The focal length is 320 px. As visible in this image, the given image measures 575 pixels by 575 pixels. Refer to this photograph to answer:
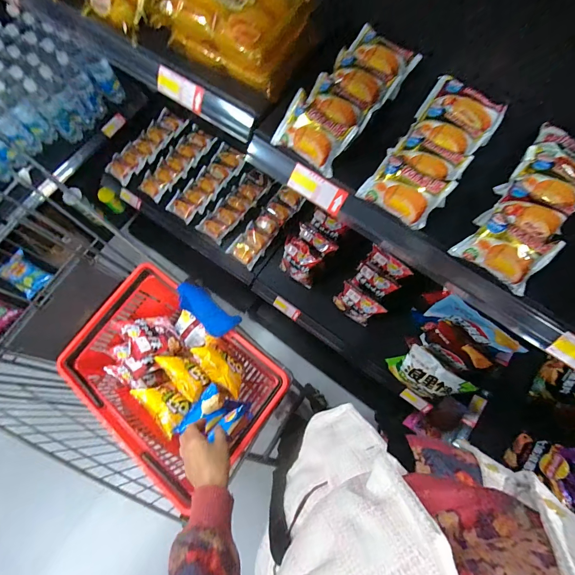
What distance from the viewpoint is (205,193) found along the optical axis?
1065mm

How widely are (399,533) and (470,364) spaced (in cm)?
72.7

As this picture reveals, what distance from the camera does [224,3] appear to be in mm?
433

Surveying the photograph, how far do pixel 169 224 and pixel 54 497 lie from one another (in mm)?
1941

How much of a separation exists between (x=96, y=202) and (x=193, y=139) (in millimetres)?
493

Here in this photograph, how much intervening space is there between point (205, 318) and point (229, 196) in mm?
507

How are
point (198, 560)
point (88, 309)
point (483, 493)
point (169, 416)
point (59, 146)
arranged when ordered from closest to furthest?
point (483, 493) < point (198, 560) < point (169, 416) < point (88, 309) < point (59, 146)

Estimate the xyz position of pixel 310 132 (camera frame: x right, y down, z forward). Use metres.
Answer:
(0.031, -0.215, 0.439)

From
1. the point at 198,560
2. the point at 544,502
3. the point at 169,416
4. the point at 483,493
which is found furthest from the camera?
the point at 169,416

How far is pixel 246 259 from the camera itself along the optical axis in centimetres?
100.2

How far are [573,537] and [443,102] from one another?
516 mm

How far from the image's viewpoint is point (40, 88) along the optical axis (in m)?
0.95

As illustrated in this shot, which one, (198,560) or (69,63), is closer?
(198,560)

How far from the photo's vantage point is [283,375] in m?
0.64

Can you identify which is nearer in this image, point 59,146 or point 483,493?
point 483,493

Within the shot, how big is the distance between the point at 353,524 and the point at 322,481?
169 millimetres

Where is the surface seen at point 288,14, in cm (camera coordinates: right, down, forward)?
(0.2, -38.6, 45.0)

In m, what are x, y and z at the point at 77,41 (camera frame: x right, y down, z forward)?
(-0.645, -0.756, 0.976)

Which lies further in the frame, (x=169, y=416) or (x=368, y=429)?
(x=169, y=416)

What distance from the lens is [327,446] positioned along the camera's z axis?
16.38 inches

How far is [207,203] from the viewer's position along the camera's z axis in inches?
41.64

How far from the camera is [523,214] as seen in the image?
413 millimetres

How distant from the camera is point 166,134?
111.8cm
